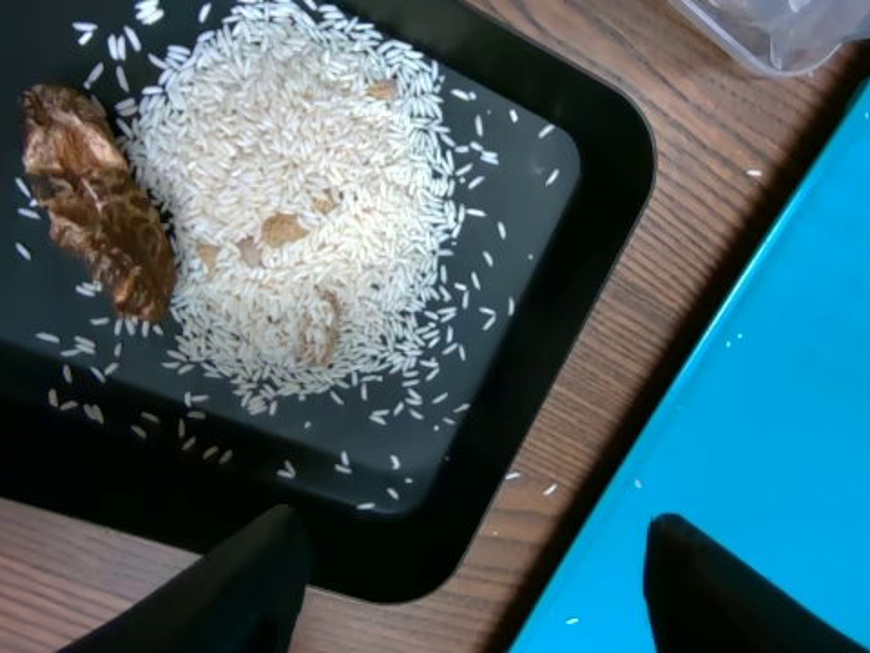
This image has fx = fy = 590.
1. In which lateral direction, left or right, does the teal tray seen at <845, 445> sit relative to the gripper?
right
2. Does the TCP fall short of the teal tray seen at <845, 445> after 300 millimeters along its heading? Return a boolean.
false
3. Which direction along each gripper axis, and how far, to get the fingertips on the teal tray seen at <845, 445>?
right 166 millimeters, down 91 millimeters, forward 143 millimeters
